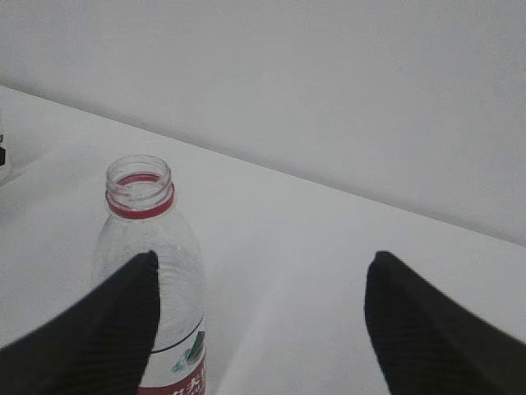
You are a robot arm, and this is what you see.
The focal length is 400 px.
Query: can u tell if the bottle at 145,221 is left or right of gripper
Result: Left, that's it.
Query: Depth to the bottle at 145,221, please.
Result: Somewhere near 0.19 m.
